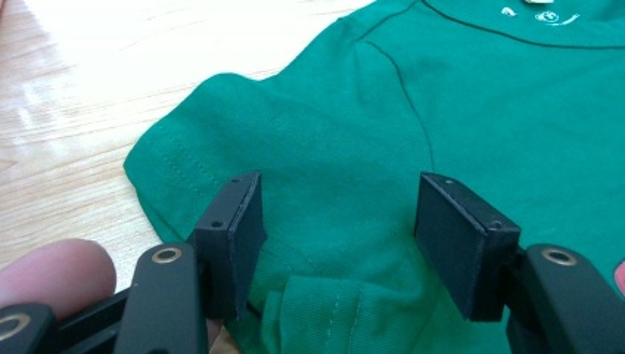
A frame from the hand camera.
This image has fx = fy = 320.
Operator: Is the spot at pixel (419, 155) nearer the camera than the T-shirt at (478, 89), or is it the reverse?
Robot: The spot at pixel (419, 155) is closest.
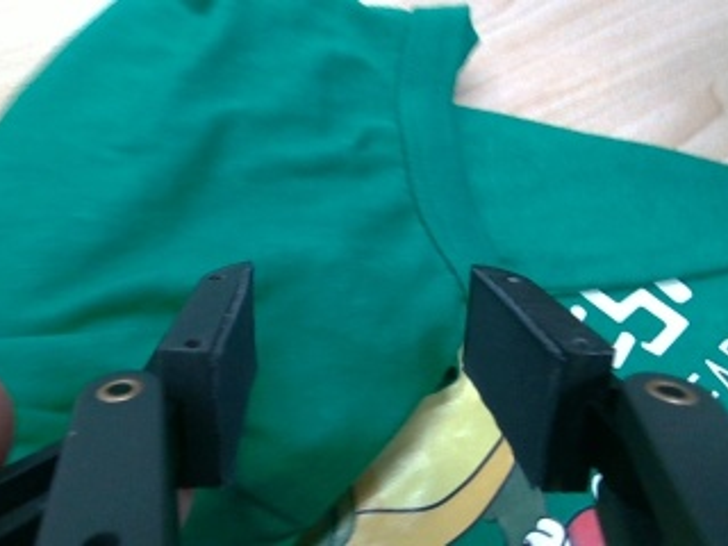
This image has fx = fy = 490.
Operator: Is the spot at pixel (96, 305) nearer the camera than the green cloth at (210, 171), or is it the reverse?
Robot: The spot at pixel (96, 305) is closest.
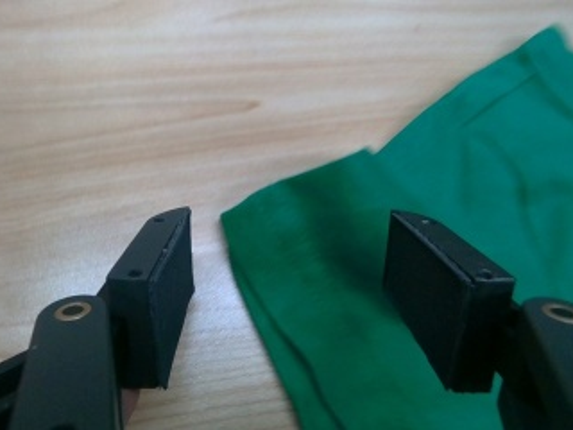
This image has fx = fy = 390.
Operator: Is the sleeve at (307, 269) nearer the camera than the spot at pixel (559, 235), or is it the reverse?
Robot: The sleeve at (307, 269) is closest.
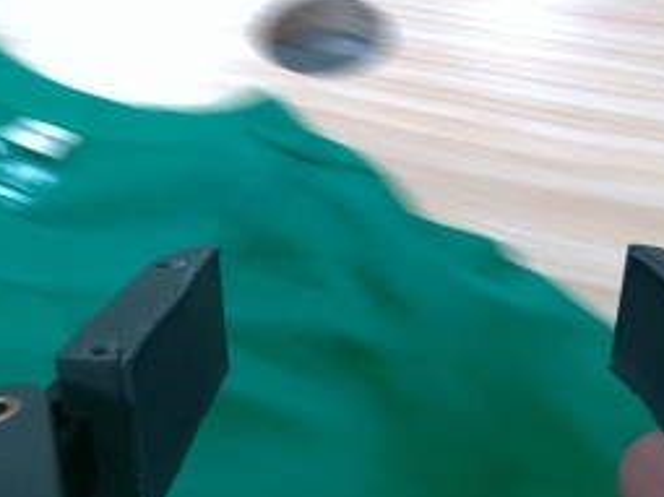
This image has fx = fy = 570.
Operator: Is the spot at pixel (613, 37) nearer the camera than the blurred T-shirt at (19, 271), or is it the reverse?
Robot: The blurred T-shirt at (19, 271) is closest.
